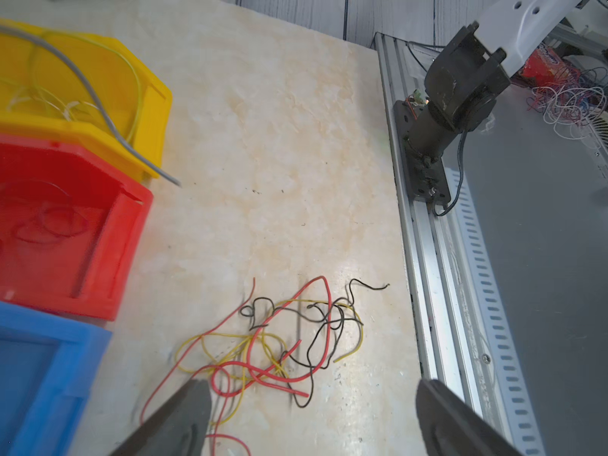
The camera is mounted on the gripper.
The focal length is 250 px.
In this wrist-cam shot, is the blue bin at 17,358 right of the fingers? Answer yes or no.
no
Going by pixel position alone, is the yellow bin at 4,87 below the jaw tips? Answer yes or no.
no
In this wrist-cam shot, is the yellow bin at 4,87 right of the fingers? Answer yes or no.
no
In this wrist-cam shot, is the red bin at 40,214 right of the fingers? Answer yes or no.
no
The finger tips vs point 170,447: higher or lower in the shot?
higher
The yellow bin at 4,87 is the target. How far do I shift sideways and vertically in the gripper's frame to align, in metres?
left 0.312, up 0.102
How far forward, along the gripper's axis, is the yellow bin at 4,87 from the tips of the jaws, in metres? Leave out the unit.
0.242
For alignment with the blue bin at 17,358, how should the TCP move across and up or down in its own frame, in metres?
left 0.225, down 0.076
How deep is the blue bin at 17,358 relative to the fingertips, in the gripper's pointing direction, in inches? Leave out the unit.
3.0
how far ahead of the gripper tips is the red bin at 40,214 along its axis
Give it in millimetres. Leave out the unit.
164
